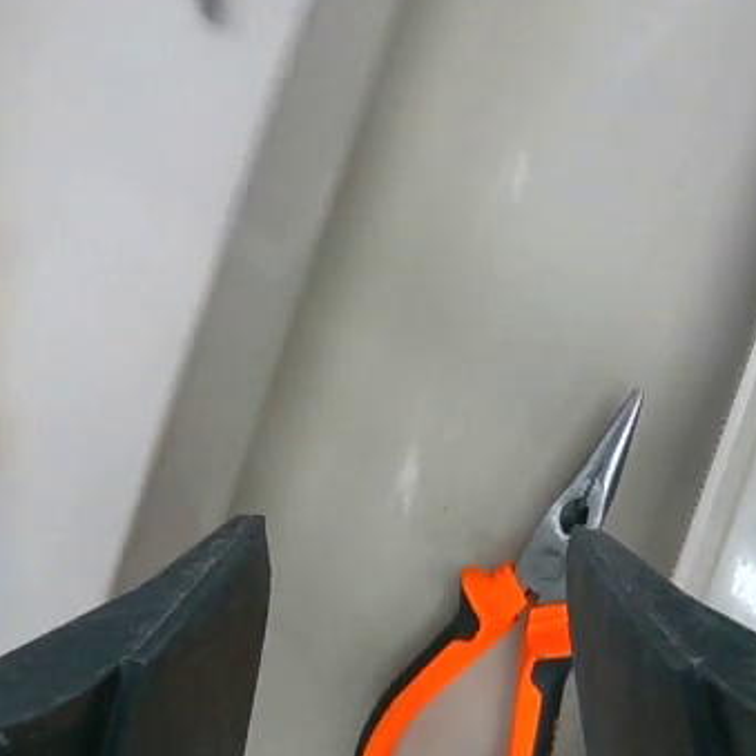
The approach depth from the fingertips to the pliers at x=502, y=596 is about 50mm.
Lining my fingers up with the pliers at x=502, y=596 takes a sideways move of 25mm to the right.
